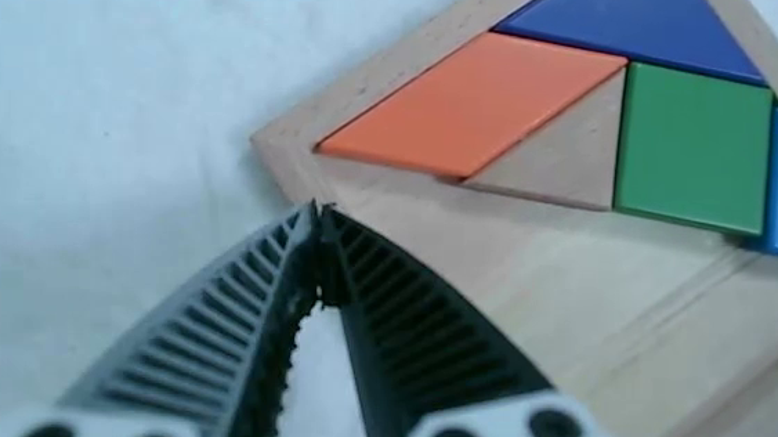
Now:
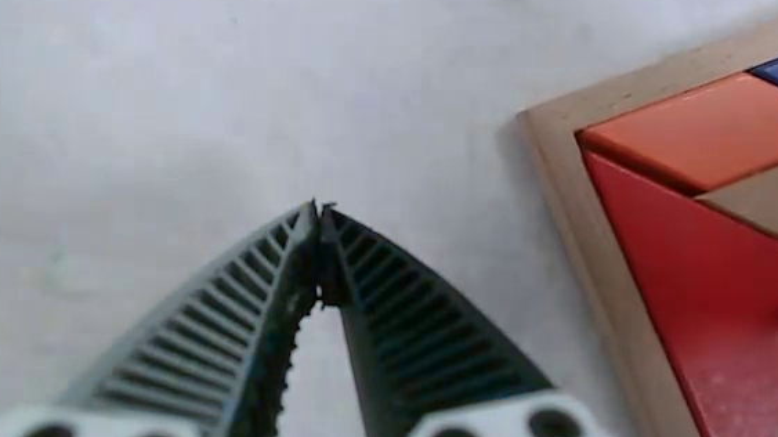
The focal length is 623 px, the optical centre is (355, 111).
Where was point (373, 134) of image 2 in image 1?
[92, 206]
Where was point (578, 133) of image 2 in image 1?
[315, 149]
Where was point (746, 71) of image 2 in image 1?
[490, 30]
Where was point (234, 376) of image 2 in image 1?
on the gripper
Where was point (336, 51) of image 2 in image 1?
[29, 120]
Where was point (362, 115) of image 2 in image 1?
[75, 186]
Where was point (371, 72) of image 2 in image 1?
[75, 134]
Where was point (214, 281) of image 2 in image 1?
on the gripper
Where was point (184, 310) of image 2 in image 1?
on the gripper
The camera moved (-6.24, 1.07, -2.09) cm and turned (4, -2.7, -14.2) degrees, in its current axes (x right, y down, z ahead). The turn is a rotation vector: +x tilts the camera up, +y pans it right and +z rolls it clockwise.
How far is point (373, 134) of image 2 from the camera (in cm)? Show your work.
In image 1: (92, 206)
Lens distortion: small
Corrected for the turn = (92, 206) rotated by (-4, 2.7, 14.2) degrees = (103, 185)
Shift in x = 103 - 373 = -270 px
Pixels from centre = 103 - 355 = -252 px
Depth = (focal length * move right - pixels from centre * move ahead) / shift = (623 * (-6.24) - (-252) * (-2.09)) / (-270) = (-3887.52 - 526.68) / (-270) = -4414.2 / (-270) = 16.3 cm
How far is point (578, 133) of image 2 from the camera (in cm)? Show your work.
In image 1: (315, 149)
Lens distortion: small
Corrected for the turn = (315, 149) rotated by (-4, 2.7, 14.2) degrees = (330, 185)
Shift in x = 330 - 578 = -248 px
Pixels from centre = 330 - 355 = -25 px
Depth = (focal length * move right - pixels from centre * move ahead) / shift = (623 * (-6.24) - (-25) * (-2.09)) / (-248) = (-3887.52 - 52.25) / (-248) = -3939.77 / (-248) = 15.9 cm
